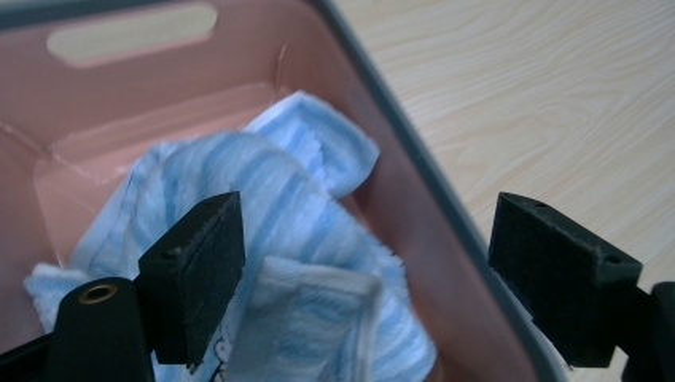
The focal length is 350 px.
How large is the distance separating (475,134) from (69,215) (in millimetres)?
294

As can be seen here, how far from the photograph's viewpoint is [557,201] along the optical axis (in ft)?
0.924

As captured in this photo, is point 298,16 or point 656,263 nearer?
point 298,16

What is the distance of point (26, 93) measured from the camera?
0.174 m

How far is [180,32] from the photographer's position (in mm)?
189

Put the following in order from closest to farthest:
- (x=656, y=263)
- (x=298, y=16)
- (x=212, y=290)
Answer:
(x=212, y=290)
(x=298, y=16)
(x=656, y=263)

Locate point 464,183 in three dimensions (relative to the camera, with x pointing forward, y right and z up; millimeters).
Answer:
(270, 99, 6)

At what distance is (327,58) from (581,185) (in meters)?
0.244

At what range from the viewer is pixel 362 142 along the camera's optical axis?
19.6 cm

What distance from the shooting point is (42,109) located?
18.5 centimetres

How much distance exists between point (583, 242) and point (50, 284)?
21.5cm

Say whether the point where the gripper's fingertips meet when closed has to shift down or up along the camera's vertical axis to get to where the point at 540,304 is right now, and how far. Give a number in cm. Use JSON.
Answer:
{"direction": "down", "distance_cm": 1.9}

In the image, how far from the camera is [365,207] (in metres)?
0.227

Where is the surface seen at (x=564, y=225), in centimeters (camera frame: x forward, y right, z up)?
(7.5, 4.9, -0.7)

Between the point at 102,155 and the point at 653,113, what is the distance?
0.491 meters

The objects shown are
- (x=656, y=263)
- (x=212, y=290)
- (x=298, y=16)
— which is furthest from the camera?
(x=656, y=263)

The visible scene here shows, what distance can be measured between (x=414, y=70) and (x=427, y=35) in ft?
0.152

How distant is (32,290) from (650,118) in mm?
508

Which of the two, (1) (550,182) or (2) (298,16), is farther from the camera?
(1) (550,182)

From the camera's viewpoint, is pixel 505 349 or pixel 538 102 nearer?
pixel 505 349

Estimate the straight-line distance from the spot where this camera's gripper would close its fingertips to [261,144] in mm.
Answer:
85

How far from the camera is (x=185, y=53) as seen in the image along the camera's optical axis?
7.94 inches

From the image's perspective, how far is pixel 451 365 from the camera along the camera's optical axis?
203 mm

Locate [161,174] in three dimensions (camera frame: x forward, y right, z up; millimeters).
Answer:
(180, -92, 9)

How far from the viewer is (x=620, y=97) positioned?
0.346 m

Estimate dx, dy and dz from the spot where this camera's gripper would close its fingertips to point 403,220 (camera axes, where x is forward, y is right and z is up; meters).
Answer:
(0.080, 0.027, -0.009)

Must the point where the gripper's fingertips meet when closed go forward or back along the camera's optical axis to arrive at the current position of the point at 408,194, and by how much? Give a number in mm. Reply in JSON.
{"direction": "forward", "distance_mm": 68}
